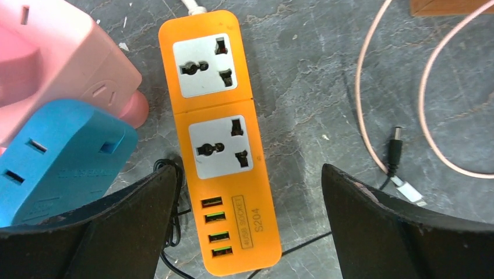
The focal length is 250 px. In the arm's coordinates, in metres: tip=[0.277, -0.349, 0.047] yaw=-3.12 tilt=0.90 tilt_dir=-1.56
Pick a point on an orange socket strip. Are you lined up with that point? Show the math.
Orange socket strip: pixel (230, 197)
Going straight down, the gripper lands at: (247, 171)
Offset right in the image ≈ -0.010 m
Offset up in the image ≈ -0.016 m
Image right, in the arm's axes = (cos(yaw), sin(yaw)) = (cos(-3.12), sin(-3.12)) = (-1.000, -0.022)
Image up, in the arm's axes = (-sin(yaw), cos(yaw)) = (0.022, -1.000)
Move = offset right · image right + offset up · image up = -0.010 · (-1.000, -0.022) + (-0.016) · (0.022, -1.000) = (0.010, 0.016) m
New position = tip + move = (0.277, -0.349) + (0.010, 0.016) = (0.287, -0.333) m
Length of the move = √(0.010² + 0.016²) = 0.019 m
Lined up (within 0.02 m)? 0.019 < 0.02, so yes
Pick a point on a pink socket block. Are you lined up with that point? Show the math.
Pink socket block: pixel (88, 72)
Going straight down, the gripper lands at: (247, 171)
Offset right in the image ≈ -0.066 m
Offset up in the image ≈ 0.046 m
Image right, in the arm's axes = (cos(yaw), sin(yaw)) = (cos(-3.12), sin(-3.12)) = (-1.000, -0.022)
Image up, in the arm's axes = (-sin(yaw), cos(yaw)) = (0.022, -1.000)
Move = offset right · image right + offset up · image up = -0.066 · (-1.000, -0.022) + 0.046 · (0.022, -1.000) = (0.067, -0.045) m
New position = tip + move = (0.277, -0.349) + (0.067, -0.045) = (0.344, -0.394) m
Length of the move = √(0.067² + (-0.045)²) = 0.081 m
Lined up (within 0.02 m)? 0.081 ≥ 0.02, so no
